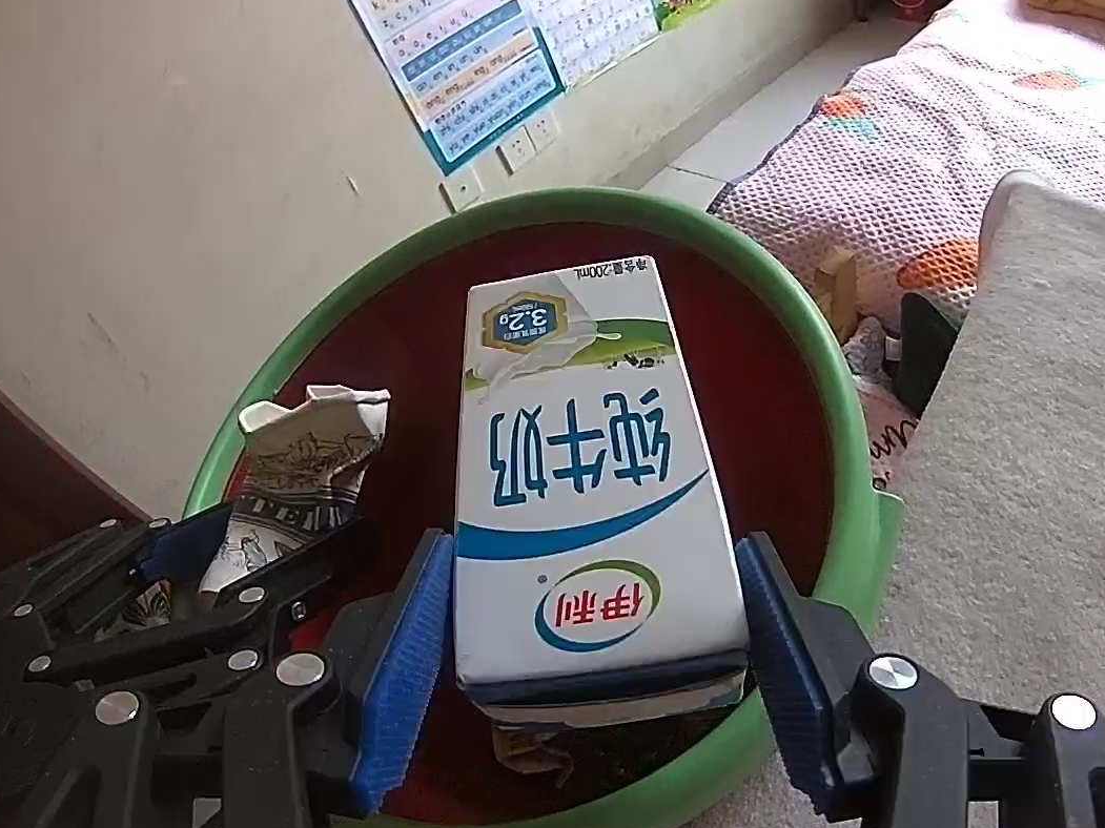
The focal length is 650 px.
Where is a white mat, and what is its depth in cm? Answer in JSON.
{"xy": [1066, 480], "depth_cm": 17.3}
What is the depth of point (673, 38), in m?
1.64
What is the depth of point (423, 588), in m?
0.10
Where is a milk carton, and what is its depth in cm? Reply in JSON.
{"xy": [593, 491], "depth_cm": 11.8}
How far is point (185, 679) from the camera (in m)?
0.10
